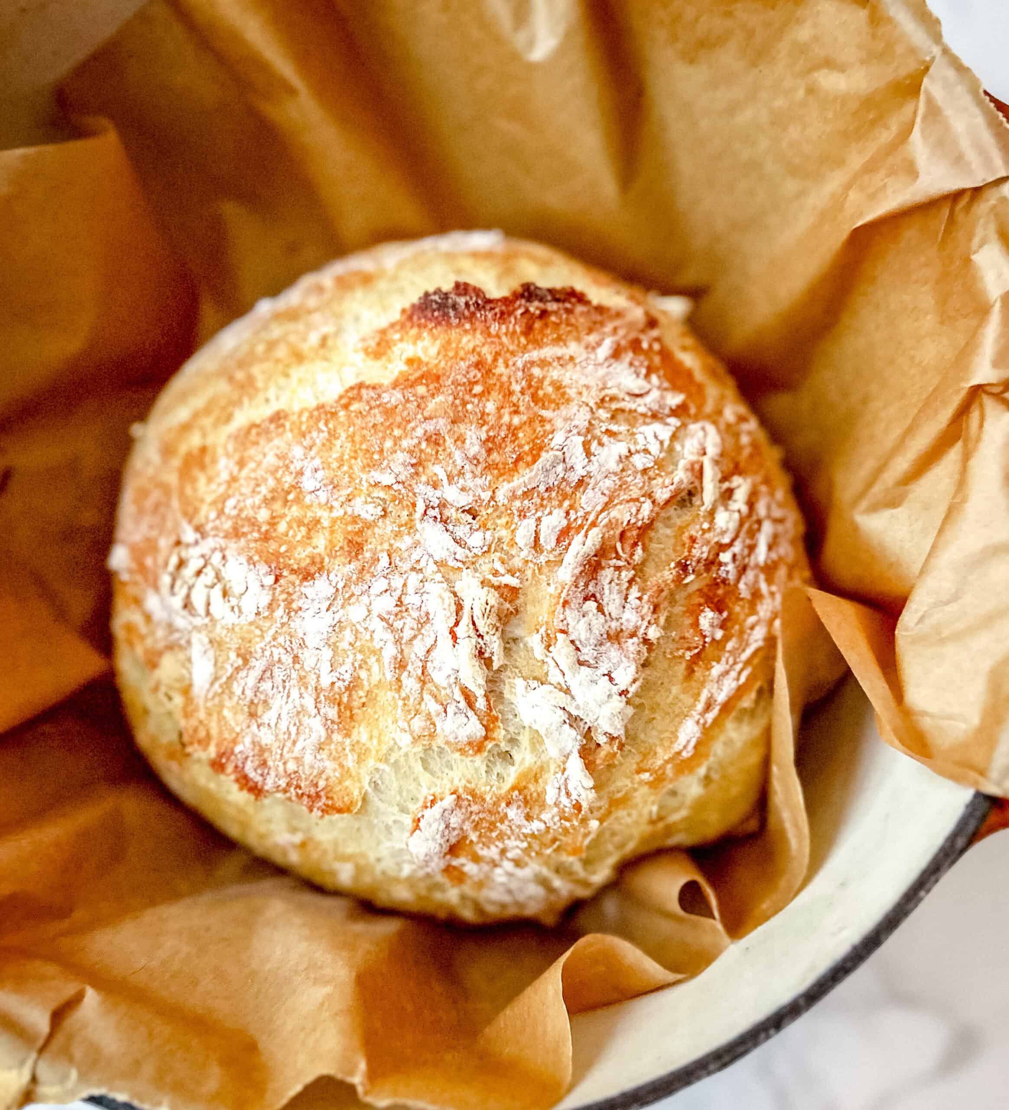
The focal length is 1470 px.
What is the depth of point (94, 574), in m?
0.448
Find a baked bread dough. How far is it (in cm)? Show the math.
Position in the image: (454, 582)
Endpoints: (127, 488), (770, 670)
Size in the image = √((770 − 127)² + (670 − 488)²) = 668 px
Physical size ≈ 18.5 cm
Distance = focal length × physical size ÷ size in the image = 1470 × 18.5 ÷ 668 = 40.7 cm
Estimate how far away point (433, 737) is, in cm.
39.3
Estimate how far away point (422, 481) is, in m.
0.402
